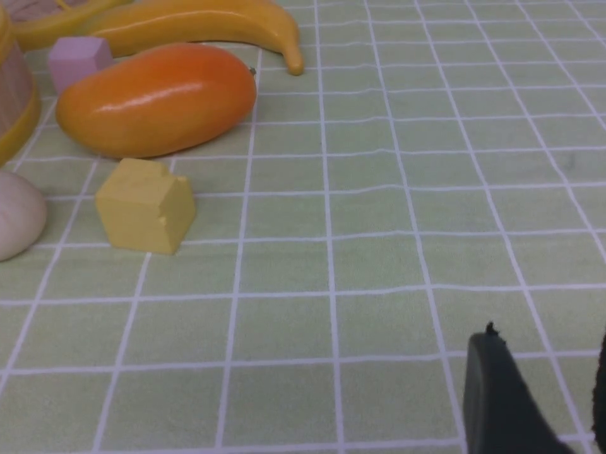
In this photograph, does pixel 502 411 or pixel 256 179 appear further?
pixel 256 179

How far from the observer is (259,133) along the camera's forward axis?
390 mm

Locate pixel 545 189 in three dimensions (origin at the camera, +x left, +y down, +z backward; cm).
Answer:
(-14.4, -2.2, -33.7)

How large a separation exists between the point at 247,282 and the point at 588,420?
0.17 meters

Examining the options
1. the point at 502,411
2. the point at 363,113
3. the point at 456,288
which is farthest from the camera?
the point at 363,113

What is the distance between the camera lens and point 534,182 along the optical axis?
1.119ft

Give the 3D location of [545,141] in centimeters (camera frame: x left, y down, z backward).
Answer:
(-15.9, -5.6, -37.2)

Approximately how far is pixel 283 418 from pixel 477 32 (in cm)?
38.6

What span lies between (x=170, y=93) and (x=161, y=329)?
0.15m

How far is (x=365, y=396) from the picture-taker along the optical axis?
241mm

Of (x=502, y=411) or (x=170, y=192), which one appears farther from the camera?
(x=170, y=192)

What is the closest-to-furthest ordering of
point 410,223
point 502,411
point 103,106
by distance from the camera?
point 502,411 < point 410,223 < point 103,106

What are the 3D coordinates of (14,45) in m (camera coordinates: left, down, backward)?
(0.187, -0.118, -0.384)

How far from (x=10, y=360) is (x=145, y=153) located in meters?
0.15

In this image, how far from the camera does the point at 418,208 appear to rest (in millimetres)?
328

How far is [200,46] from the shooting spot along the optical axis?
1.216 ft

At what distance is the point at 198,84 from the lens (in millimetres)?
352

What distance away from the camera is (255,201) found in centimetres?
33.9

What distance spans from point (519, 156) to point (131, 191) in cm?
23.6

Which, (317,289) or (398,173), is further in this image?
(398,173)

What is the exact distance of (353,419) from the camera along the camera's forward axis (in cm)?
23.4

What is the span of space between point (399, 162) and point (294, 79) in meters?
0.13

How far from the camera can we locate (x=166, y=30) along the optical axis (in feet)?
1.55
